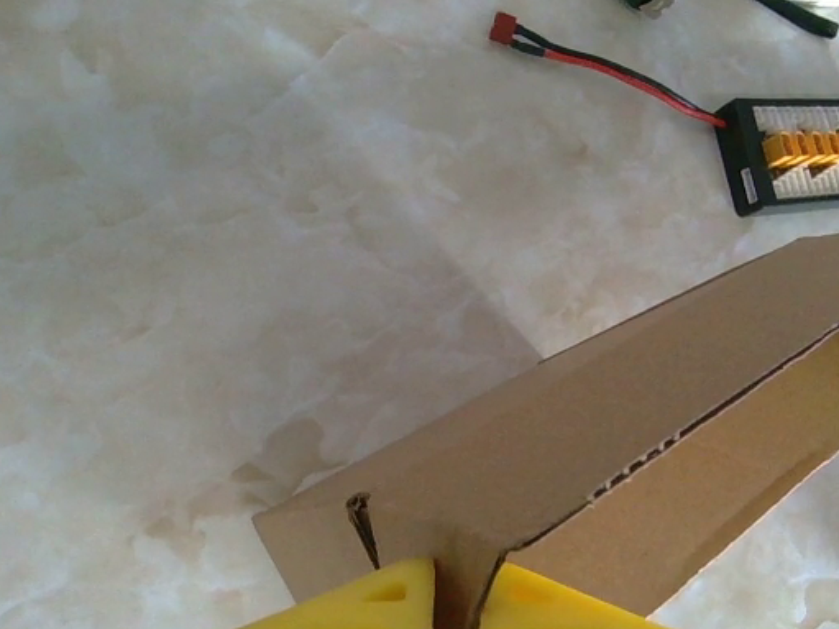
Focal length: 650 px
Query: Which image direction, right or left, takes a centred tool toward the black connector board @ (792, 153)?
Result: right
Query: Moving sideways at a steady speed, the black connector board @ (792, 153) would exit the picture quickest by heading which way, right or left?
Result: right
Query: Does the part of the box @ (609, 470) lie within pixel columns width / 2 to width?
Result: yes
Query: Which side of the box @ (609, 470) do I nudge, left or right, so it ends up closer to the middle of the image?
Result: right
